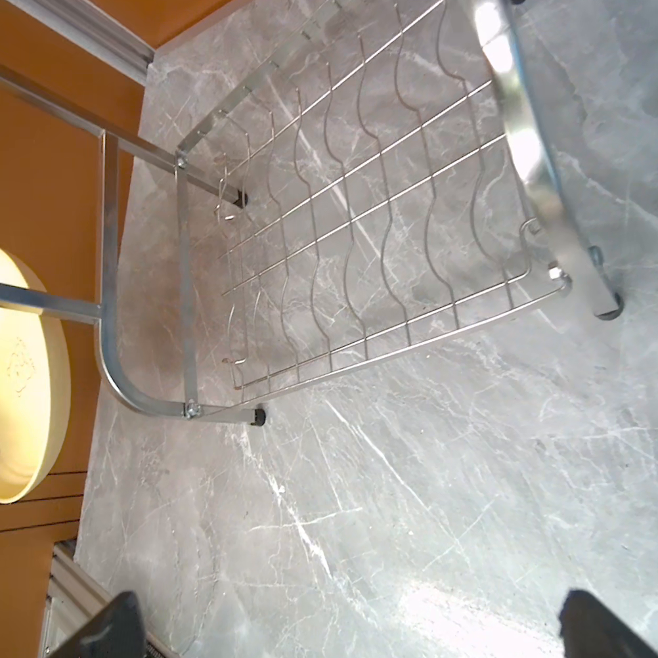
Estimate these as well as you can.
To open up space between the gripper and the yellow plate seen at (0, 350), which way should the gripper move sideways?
right

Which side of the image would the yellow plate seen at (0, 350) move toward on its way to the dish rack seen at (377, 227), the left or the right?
right

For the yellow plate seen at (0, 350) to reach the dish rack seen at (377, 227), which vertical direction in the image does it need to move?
up

